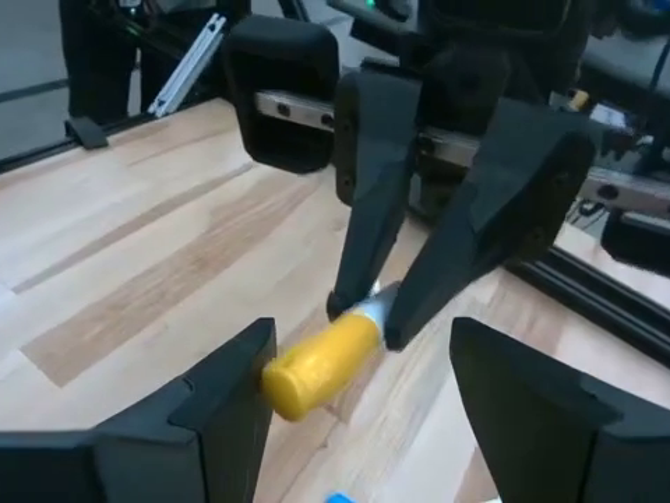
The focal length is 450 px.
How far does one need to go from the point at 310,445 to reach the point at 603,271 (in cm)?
44.9

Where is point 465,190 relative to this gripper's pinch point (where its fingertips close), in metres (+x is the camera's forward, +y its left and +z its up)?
(0.022, -0.030, 0.036)

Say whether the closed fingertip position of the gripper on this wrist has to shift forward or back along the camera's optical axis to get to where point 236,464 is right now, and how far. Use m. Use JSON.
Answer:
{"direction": "back", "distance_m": 0.037}

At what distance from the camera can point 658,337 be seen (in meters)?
0.499

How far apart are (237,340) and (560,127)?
105 mm

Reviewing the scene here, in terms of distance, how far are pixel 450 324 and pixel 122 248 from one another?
1.037 feet

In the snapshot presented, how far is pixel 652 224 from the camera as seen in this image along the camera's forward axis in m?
0.153

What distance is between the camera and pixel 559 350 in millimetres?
463

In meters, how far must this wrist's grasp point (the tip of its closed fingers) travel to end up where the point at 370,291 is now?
0.022

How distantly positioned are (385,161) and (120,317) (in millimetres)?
296

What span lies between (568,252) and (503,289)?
0.124 meters

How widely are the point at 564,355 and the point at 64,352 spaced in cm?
44.9

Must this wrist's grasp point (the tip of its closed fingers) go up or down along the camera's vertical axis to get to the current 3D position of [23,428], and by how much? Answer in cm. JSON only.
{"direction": "down", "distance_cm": 9.3}

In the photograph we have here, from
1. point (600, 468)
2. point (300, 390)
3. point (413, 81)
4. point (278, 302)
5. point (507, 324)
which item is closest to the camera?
point (600, 468)

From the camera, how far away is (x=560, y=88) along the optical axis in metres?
0.149

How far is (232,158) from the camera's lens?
0.543 meters

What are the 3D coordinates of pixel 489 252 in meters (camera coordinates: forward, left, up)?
(0.135, -0.045, 0.000)

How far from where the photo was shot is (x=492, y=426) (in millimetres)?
87

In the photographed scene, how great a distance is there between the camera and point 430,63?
0.154m

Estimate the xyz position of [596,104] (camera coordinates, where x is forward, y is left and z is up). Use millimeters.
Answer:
(148, -84, 47)

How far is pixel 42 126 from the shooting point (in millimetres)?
1582

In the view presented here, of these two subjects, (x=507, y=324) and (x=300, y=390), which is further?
(x=507, y=324)

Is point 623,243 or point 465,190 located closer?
point 465,190

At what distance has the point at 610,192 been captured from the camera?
0.147 meters

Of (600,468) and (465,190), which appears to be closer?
(600,468)

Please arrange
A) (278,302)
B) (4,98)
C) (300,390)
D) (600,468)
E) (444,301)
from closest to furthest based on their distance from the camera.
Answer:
(600,468) < (300,390) < (444,301) < (278,302) < (4,98)

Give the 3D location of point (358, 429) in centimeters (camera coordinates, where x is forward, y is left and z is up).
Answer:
(34.3, -1.7, -13.4)
